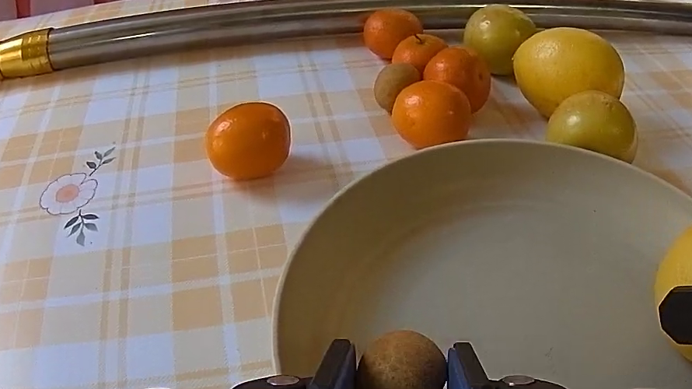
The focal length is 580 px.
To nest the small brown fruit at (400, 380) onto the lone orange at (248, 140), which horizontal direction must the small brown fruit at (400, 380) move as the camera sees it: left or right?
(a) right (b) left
b
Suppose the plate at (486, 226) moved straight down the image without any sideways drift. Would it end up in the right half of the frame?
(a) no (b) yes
b
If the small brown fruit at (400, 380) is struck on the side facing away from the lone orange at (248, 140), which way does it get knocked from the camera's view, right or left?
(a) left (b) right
a
